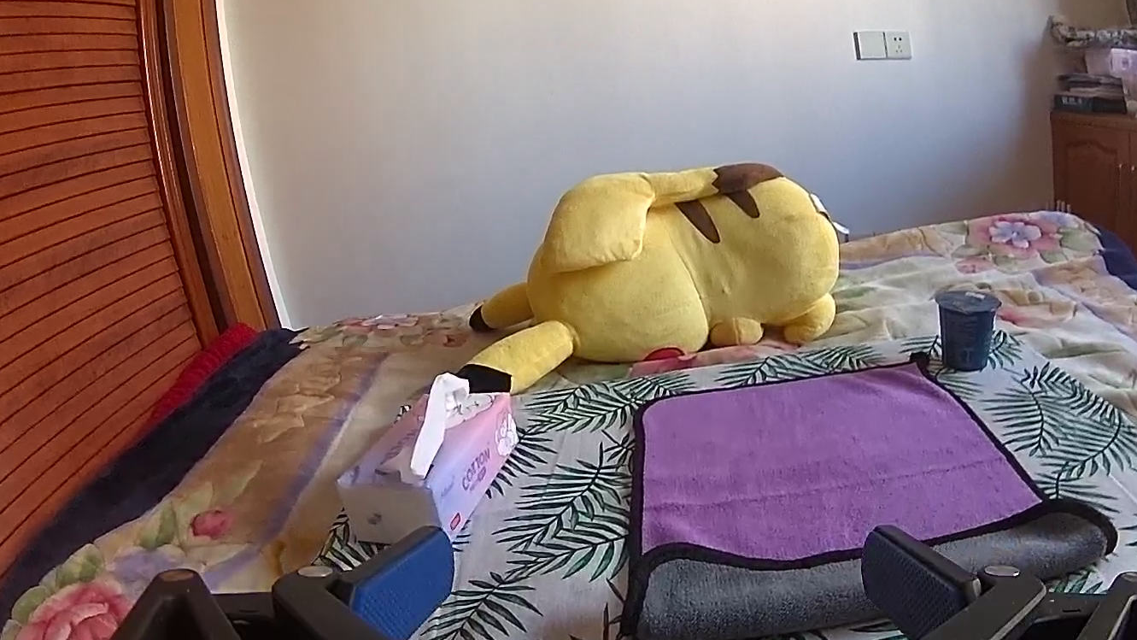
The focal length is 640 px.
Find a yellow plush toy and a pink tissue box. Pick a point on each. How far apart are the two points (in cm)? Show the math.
Yellow plush toy: pixel (682, 271), depth ~ 71.5 cm
Pink tissue box: pixel (443, 467), depth ~ 41.7 cm
Difference in the image plane ~ 25.3 cm
Depth difference = 71.5 - 41.7 = 29.8 cm
Distance = sqrt(difference in the image plane**2 + depth difference**2) = sqrt(25.3**2 + 29.8**2) = 39.1 cm
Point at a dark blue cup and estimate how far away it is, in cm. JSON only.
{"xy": [966, 329], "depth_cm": 54.7}
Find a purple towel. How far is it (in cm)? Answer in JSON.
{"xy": [828, 459], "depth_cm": 45.5}
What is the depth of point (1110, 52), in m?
1.253
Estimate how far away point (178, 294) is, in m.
0.693
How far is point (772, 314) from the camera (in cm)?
74.3
